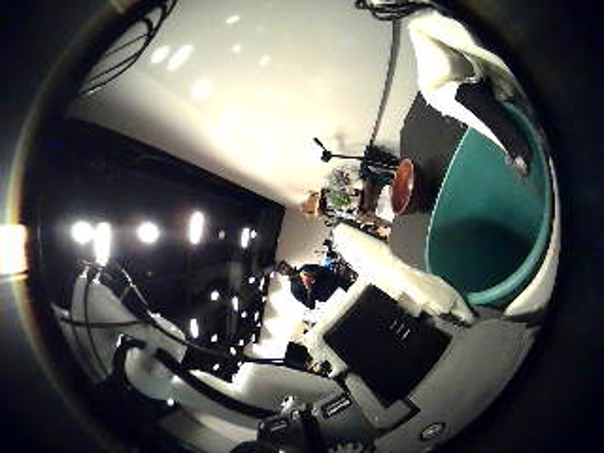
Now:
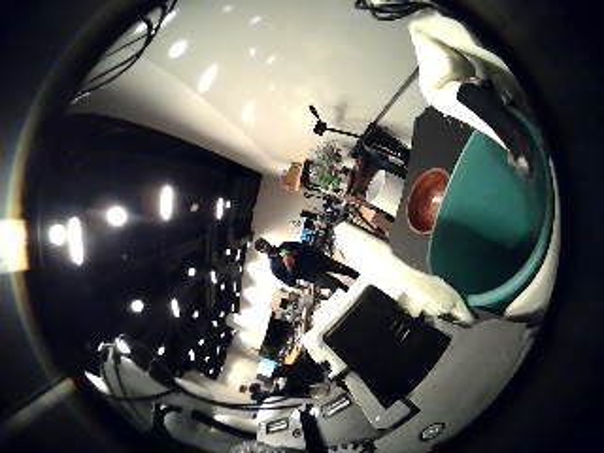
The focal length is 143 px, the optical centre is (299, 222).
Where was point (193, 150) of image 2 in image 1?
[221, 183]
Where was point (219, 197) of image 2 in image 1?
[245, 227]
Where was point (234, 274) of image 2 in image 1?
[257, 303]
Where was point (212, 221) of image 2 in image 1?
[237, 249]
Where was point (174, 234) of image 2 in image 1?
[201, 257]
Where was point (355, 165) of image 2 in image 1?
[364, 185]
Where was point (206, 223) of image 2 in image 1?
[232, 251]
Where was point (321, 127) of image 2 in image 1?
[327, 155]
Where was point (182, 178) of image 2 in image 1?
[210, 206]
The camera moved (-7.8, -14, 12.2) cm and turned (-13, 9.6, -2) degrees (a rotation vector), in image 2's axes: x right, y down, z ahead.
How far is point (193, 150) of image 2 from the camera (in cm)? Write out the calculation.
In image 1: (221, 183)
Lens distortion: too large to triangulate
Depth by eye ≈ 253.9 cm
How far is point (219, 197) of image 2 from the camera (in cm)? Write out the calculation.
In image 1: (245, 227)
Lens distortion: too large to triangulate
Depth by eye ≈ 401.9 cm
